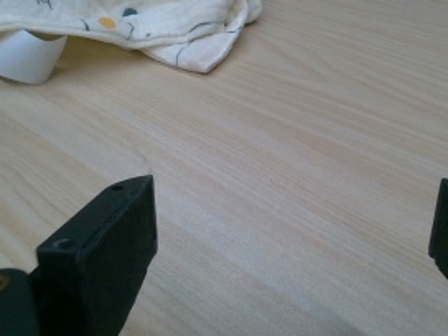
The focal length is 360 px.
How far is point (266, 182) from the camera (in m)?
0.164
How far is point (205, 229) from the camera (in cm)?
14.6
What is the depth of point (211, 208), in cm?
15.3
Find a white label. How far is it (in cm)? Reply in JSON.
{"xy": [20, 58], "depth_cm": 19.4}
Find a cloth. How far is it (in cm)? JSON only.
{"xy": [124, 2], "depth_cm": 23.2}
